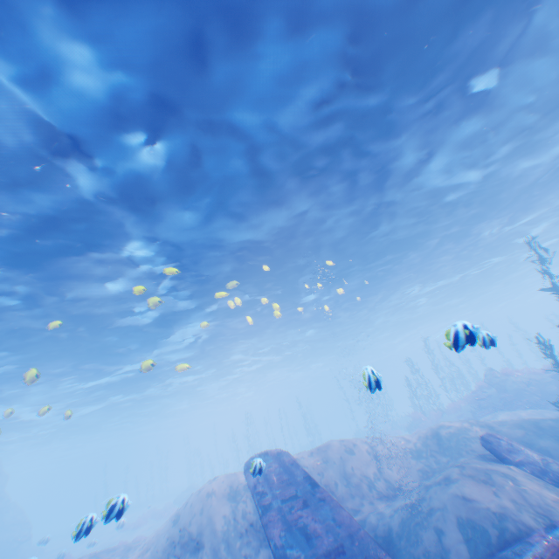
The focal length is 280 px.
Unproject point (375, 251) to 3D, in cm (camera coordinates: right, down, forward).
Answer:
(648, -186, 1894)

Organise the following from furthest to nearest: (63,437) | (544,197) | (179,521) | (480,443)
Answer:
(63,437) > (544,197) > (179,521) > (480,443)

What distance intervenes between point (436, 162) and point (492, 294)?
139 ft

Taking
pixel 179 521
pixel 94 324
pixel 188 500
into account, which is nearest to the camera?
pixel 179 521

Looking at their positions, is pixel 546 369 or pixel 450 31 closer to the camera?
pixel 450 31

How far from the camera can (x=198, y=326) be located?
69.8 feet

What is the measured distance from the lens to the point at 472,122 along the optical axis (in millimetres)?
11250

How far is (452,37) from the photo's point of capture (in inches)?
320

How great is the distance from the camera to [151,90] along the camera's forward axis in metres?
7.11

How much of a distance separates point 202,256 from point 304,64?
29.4 feet

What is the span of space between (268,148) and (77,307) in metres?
12.7

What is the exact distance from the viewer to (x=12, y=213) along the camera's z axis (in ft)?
29.3

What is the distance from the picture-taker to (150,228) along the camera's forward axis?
11195 mm

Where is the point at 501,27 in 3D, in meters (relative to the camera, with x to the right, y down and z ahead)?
(6.59, -7.47, 8.29)

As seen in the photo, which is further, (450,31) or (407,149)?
(407,149)

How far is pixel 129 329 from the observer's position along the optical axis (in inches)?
725

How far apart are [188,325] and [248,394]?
49589 millimetres

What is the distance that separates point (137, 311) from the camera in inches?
655

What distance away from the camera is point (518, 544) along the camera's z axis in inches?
225

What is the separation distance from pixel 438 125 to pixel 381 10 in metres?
5.33

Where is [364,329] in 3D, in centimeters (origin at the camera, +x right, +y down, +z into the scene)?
(1210, 714, 3972)

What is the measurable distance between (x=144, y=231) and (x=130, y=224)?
0.62m

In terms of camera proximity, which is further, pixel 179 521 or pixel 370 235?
pixel 370 235
